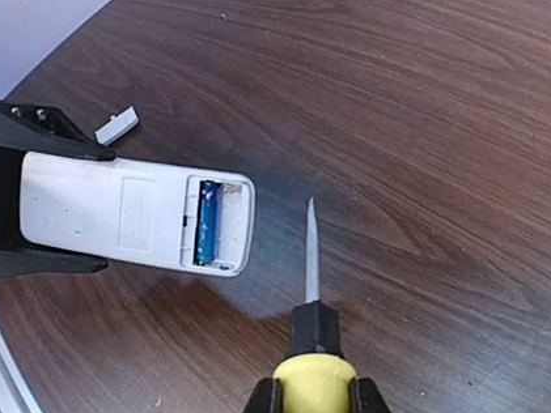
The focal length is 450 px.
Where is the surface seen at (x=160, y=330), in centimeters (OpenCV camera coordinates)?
(-8.3, 8.9, 30.4)

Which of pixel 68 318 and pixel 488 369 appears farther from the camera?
pixel 68 318

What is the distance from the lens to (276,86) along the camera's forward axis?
0.395 metres

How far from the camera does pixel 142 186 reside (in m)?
0.219

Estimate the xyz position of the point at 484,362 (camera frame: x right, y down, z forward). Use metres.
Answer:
(0.118, 0.093, 0.226)

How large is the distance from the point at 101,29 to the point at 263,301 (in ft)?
1.645

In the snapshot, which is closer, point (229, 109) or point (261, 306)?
point (261, 306)

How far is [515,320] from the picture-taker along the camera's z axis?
0.231m

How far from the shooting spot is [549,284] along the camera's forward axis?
23.4 centimetres

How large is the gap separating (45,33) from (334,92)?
0.532 meters

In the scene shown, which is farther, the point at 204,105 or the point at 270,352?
the point at 204,105

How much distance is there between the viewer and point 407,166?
0.309 meters

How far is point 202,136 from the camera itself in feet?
1.281

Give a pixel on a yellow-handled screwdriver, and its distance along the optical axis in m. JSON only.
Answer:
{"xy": [312, 380], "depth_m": 0.087}

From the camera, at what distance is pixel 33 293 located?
1.186 ft

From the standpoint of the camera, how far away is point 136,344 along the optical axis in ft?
0.996

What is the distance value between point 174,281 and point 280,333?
3.66 inches

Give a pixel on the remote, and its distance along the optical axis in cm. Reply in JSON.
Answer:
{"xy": [119, 211], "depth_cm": 22.1}

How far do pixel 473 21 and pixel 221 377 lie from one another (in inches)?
14.60
